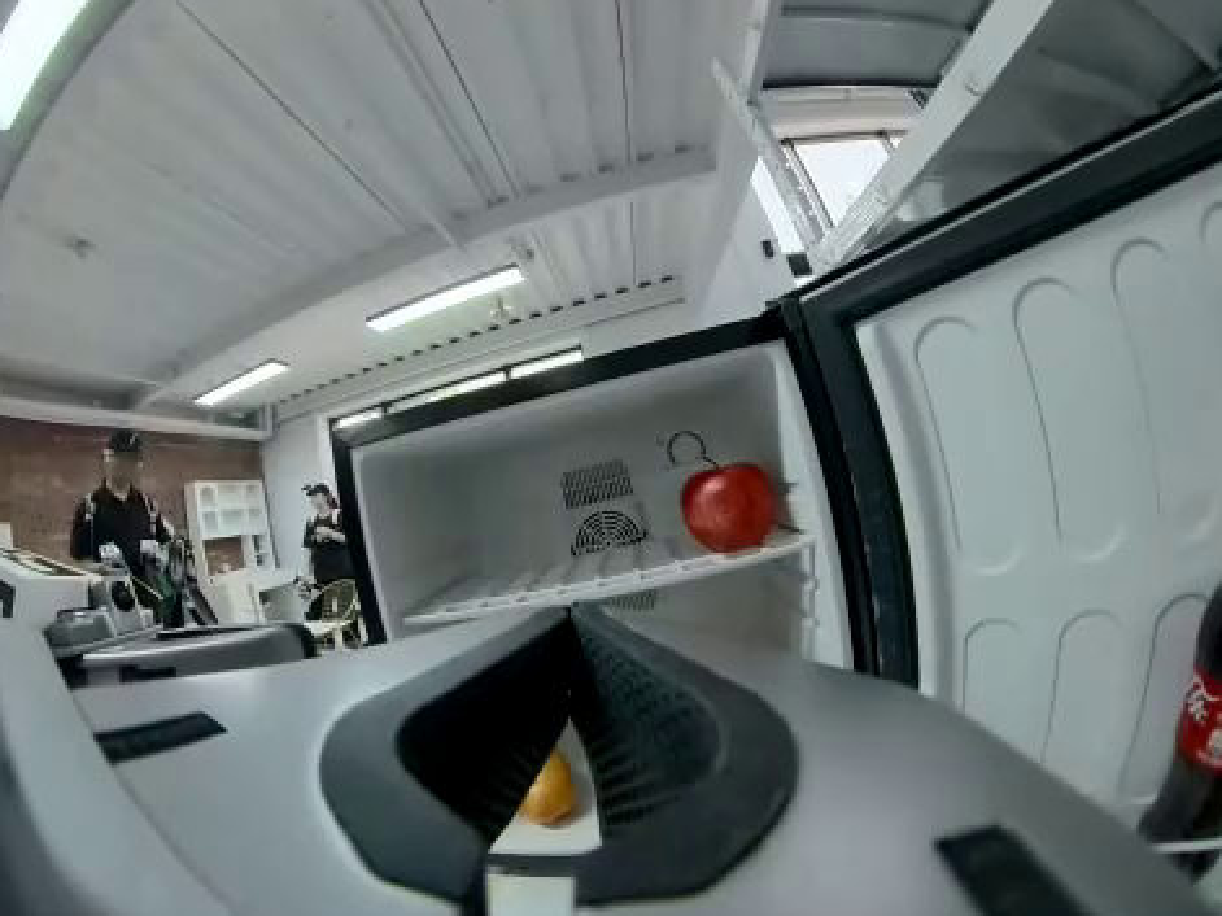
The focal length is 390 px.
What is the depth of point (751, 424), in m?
0.353
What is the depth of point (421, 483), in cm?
39.9
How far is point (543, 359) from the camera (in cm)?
390.7
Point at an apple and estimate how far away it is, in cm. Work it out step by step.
Position in the image: (732, 509)
Edge pixels: (683, 521), (774, 498)
Size in the image = √((774 − 683)² + (521 − 498)²) = 94 px
Actual size ≈ 7.5 cm
Depth = focal length × actual size ÷ size in the image = 390 × 7.5 ÷ 94 = 31.1 cm
